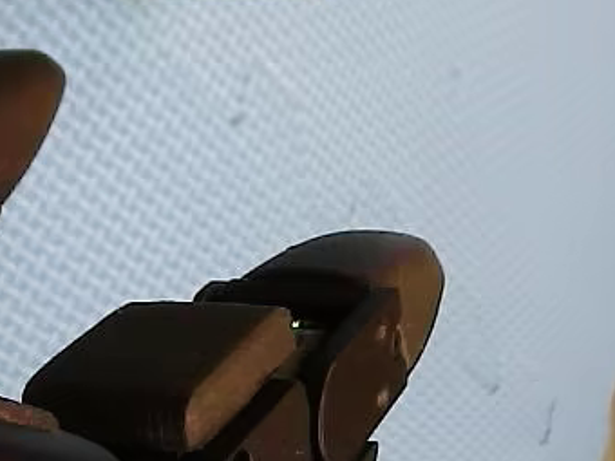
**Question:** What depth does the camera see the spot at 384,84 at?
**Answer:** 33.8 centimetres

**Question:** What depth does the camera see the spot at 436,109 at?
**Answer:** 35.9 centimetres

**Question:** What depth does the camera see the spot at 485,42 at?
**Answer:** 37.9 centimetres

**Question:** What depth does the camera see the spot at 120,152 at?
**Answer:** 26.3 centimetres

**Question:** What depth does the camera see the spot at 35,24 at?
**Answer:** 24.2 centimetres

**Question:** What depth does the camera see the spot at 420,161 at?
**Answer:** 35.5 centimetres

